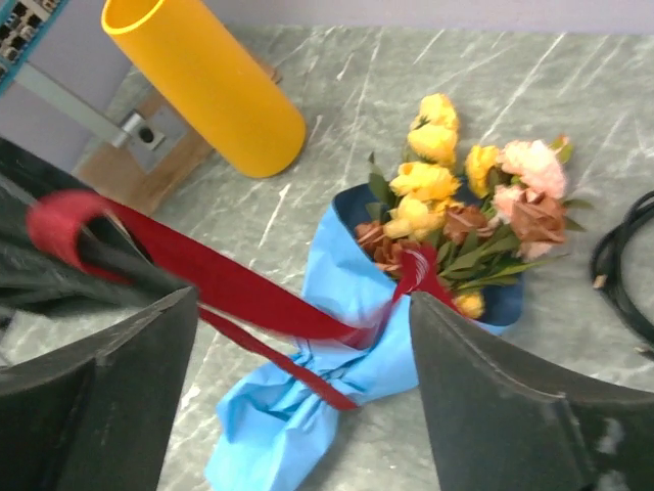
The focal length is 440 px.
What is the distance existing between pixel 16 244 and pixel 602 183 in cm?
49.9

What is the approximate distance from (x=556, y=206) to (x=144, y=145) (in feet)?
2.06

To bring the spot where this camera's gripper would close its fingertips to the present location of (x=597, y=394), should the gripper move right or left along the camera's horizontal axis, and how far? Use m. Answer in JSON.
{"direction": "right", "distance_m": 0.048}

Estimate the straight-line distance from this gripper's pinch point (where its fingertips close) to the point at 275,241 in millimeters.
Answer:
450

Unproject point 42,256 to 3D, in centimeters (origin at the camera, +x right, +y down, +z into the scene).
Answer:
(-9.3, 0.3, 14.1)

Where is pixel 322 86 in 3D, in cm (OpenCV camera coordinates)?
(-0.7, -23.6, 65.8)

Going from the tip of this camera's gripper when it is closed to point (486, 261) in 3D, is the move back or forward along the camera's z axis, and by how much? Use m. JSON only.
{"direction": "forward", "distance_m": 0.261}

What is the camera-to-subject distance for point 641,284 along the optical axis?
0.41 meters

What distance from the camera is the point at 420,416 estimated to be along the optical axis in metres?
0.45

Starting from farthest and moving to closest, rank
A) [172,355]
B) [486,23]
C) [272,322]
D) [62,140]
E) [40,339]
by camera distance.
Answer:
[62,140], [40,339], [486,23], [272,322], [172,355]

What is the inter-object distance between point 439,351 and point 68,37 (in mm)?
950

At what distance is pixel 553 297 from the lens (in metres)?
0.44

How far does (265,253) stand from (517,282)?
12.36 inches

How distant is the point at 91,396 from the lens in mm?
80

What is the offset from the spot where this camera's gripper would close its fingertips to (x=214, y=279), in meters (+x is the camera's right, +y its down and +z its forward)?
(-0.039, -0.004, 0.038)

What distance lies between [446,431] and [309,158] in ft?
1.78

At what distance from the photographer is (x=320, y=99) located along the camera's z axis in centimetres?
65.2

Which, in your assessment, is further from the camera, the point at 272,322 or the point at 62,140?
the point at 62,140

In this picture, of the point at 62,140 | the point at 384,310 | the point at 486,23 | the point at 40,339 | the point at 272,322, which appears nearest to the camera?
the point at 272,322

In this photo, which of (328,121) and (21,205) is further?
(328,121)

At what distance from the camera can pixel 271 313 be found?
0.21 metres

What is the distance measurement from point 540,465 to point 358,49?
67.5 centimetres

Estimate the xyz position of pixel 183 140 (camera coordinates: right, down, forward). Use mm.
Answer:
(-238, -174, 728)

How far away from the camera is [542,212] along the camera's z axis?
0.35m

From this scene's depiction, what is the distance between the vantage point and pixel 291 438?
0.43 meters

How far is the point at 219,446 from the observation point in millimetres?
507
